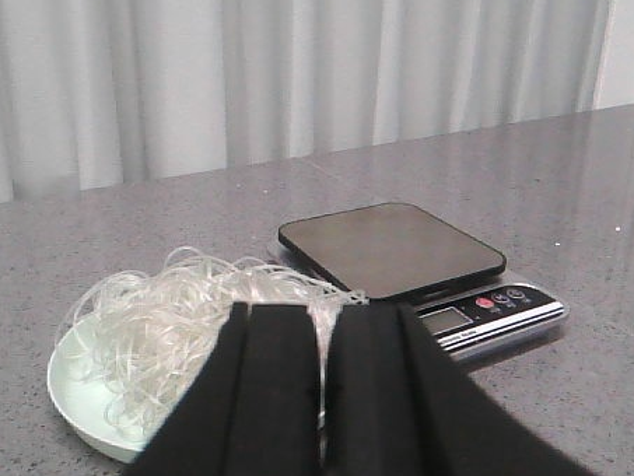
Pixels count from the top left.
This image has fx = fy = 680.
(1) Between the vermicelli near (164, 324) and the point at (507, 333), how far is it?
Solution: It's about 0.217 metres.
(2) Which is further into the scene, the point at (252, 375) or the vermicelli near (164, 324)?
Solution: The vermicelli near (164, 324), it's more distant.
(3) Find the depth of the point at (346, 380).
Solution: Roughly 0.097 metres from the viewpoint.
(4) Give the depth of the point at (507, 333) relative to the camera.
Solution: The depth is 0.449 metres.
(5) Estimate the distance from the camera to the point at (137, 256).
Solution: Maybe 0.590 metres.
